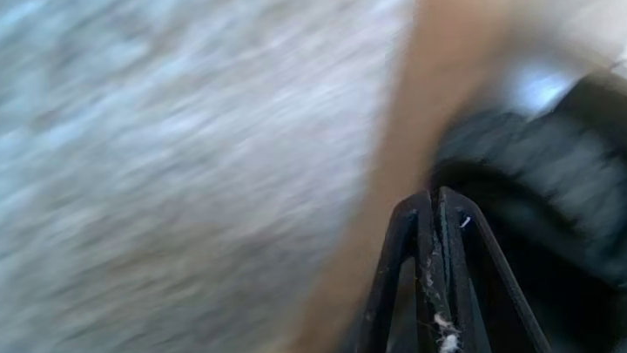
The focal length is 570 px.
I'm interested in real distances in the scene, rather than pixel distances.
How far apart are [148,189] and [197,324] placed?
95 mm

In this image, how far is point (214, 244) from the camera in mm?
247

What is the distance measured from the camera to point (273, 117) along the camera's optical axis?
239mm

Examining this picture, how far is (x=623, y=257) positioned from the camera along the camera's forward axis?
1.078ft

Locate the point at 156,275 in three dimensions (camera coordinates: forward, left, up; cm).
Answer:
(22.3, 5.9, -3.9)

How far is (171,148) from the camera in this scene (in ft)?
0.65

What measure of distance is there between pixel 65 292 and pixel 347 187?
0.595 ft

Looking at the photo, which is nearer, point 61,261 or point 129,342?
point 61,261

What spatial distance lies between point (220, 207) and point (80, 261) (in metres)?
0.06

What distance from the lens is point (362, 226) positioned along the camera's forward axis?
394mm

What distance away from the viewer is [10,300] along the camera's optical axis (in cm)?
17.2

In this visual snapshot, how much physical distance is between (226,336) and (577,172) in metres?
0.23

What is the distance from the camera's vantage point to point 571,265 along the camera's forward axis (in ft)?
1.11

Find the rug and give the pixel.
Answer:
(70, 177)

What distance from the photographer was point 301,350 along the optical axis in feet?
1.35

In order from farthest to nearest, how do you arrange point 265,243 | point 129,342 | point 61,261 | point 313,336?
point 313,336, point 265,243, point 129,342, point 61,261

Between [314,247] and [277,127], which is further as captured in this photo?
[314,247]

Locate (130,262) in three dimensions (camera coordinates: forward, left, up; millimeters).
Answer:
(207, 64, -31)
